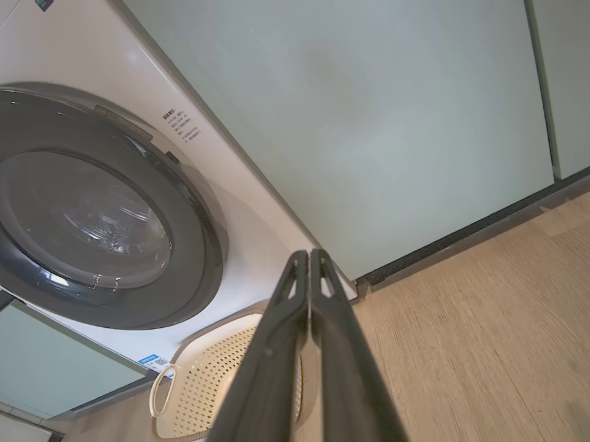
Need depth of the point at x=102, y=73 from the camera. [inches] Round it. Use a full sentence.

Measured from the camera, the point at x=102, y=73 is 15 inches away.

What is the depth value of the point at x=322, y=40? [inches] Round it. Use a full sentence.

The camera sees the point at x=322, y=40 at a depth of 14 inches.

How far does the point at x=198, y=18 lie from the point of view of this shot? [inches] Round it. Use a full sentence.

The picture puts the point at x=198, y=18 at a depth of 14 inches.

